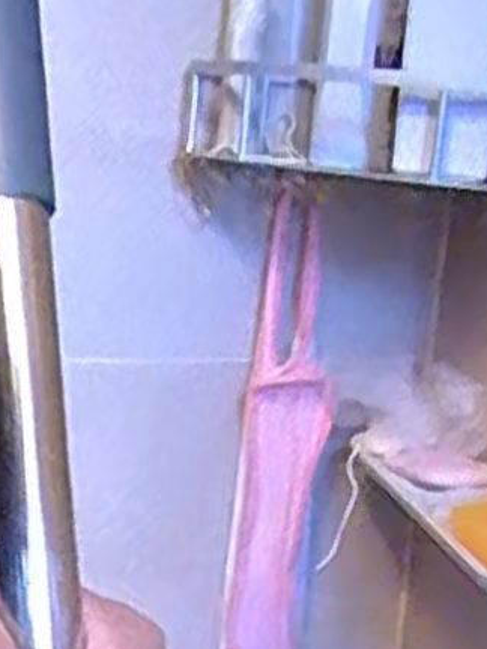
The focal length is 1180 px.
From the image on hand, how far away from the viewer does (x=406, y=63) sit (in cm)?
72.8

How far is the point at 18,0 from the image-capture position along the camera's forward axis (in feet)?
1.104

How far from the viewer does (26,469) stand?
0.982 feet

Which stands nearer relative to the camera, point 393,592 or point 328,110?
point 328,110

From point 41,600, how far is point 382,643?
29.92 inches

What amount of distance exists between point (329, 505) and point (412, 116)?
318 millimetres

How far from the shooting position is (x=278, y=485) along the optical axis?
0.890 metres

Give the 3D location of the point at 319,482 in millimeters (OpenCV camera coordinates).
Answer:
(58, 122, 900)

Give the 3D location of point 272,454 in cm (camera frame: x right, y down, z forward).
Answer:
(2.2, 9.8, 88.8)

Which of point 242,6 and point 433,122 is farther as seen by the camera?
point 242,6

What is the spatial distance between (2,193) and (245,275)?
56.9 cm

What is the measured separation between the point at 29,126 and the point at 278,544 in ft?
2.027

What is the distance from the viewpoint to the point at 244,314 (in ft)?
2.912

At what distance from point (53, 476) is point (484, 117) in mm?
486

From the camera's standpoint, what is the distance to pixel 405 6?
75.2cm

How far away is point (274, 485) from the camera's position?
0.890 m

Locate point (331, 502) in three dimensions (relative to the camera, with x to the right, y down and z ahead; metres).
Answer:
(0.067, 0.135, 0.887)

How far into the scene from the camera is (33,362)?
30.7 cm

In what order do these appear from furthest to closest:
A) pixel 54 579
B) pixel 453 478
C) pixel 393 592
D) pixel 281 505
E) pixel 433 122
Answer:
pixel 393 592, pixel 281 505, pixel 453 478, pixel 433 122, pixel 54 579

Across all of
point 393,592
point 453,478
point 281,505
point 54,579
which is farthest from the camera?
point 393,592

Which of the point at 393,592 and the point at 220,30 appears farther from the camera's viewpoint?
the point at 393,592

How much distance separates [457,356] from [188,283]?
0.675 feet

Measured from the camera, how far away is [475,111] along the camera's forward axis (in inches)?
28.38
